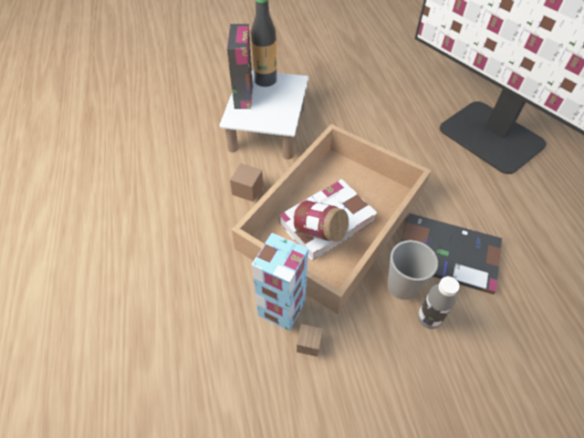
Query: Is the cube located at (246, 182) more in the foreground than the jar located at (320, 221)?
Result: No.
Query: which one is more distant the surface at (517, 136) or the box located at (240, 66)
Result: The surface at (517, 136).
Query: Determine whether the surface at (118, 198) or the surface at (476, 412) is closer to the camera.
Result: The surface at (476, 412).
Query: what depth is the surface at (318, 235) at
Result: 918 millimeters.
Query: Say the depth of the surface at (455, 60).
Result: 1161 millimeters.
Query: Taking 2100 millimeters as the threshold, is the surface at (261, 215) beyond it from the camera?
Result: No.
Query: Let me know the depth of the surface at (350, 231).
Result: 1006 millimeters.
